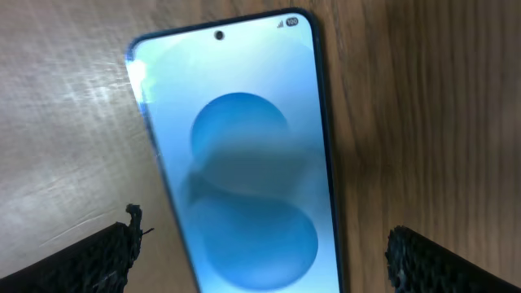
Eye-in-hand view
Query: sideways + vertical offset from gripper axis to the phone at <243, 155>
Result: That's 0.008 metres to the left and 0.017 metres up.
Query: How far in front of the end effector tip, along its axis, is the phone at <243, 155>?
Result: I'd say 0.034 metres.
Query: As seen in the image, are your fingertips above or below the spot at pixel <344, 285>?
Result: The fingertips appear above the spot at pixel <344, 285> in the image.
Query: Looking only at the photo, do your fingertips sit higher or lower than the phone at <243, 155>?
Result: In the photo, the fingertips appear lower than the phone at <243, 155>.
